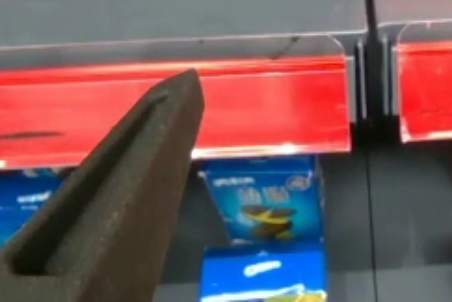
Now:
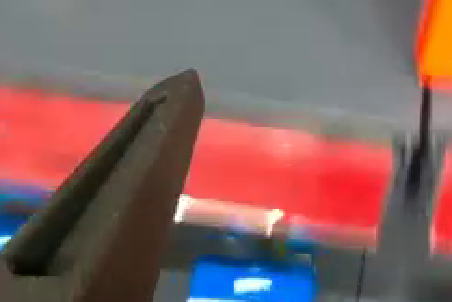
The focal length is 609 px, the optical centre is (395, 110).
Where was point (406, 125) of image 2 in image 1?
[354, 32]
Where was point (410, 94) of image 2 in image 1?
[352, 2]
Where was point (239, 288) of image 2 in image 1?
[249, 273]
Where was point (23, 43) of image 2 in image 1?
out of view
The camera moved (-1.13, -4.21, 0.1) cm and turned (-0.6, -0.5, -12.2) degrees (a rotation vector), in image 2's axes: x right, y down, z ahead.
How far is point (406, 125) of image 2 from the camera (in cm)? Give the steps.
Same point in image 1: (354, 32)
Lens distortion: small
Corrected for the turn = (354, 32) rotated by (0.6, 0.5, 12.2) degrees = (377, 19)
Parallax in y = 19 − 125 = -106 px
Pixels from centre = 19 − 110 = -91 px
Depth = (focal length × move down − pixels from centre × move ahead) / parallax = (609 × (-4.21) − (-91) × 0.1) / (-106) = (-2563.89 − (-9.1)) / (-106) = -2554.79 / (-106) = 24.1 cm
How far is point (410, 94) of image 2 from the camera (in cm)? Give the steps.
Same point in image 1: (352, 2)
Lens distortion: small
Corrected for the turn = (352, 2) rotated by (0.6, 0.5, 12.2) degrees = (382, -11)
Parallax in y = -11 − 94 = -105 px
Pixels from centre = -11 − 110 = -121 px
Depth = (focal length × move down − pixels from centre × move ahead) / parallax = (609 × (-4.21) − (-121) × 0.1) / (-105) = (-2563.89 − (-12.1)) / (-105) = -2551.79 / (-105) = 24.3 cm
